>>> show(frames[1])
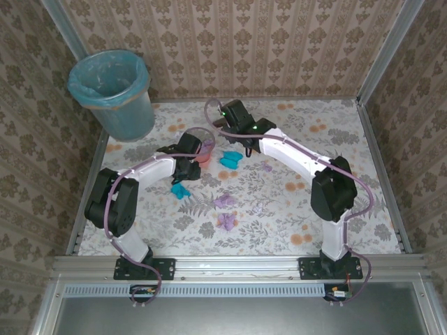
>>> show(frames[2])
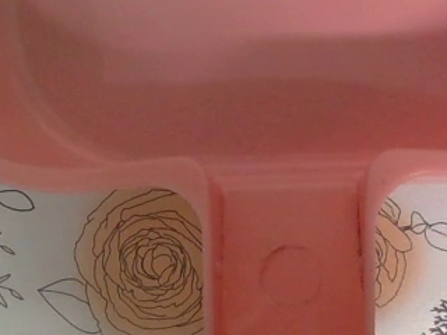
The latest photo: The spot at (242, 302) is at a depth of 80 mm.
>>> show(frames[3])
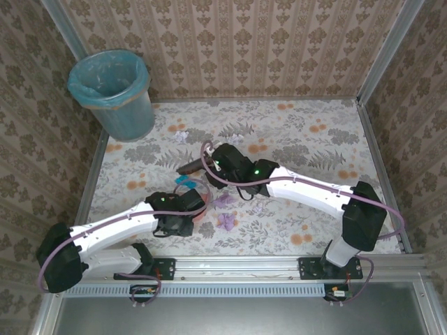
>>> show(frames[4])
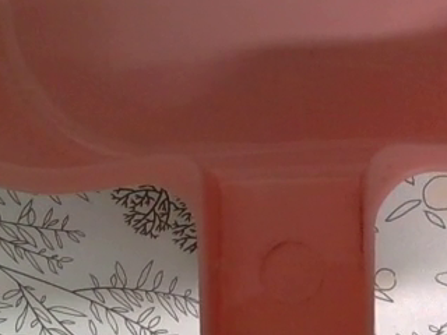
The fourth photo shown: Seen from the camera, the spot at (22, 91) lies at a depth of 123 mm.
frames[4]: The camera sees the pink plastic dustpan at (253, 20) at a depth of 120 mm.
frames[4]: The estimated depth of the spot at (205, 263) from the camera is 77 mm.
